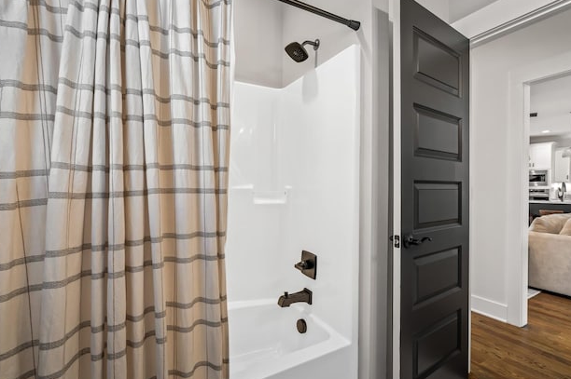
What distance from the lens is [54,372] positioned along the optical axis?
802 millimetres

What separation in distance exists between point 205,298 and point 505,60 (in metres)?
3.21

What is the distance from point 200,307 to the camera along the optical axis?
1080mm

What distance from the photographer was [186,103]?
40.4 inches

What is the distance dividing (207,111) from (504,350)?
2.68 m

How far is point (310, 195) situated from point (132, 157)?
1.11m

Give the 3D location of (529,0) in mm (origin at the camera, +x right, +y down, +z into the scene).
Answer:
(1247, -968, 1464)

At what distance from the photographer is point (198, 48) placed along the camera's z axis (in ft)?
3.52

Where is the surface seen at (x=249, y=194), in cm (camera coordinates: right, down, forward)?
(-26, 3, 208)

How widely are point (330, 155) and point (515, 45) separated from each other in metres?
2.27

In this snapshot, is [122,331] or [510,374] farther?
[510,374]

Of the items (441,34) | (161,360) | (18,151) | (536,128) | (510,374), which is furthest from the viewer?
(536,128)

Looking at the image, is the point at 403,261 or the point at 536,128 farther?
the point at 536,128

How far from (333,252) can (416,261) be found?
42 cm

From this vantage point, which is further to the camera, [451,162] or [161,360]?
[451,162]

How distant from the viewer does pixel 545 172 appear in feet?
26.5

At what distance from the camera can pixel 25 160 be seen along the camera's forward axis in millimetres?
835

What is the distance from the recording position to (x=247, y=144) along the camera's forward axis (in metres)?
2.06

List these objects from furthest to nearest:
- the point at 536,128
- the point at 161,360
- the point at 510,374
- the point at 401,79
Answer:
the point at 536,128, the point at 510,374, the point at 401,79, the point at 161,360

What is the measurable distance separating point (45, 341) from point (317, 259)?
1.27 metres

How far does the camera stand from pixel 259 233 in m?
2.11

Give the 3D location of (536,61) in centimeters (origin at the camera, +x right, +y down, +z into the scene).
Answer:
(215, -110, 246)

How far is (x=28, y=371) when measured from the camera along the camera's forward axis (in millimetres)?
857
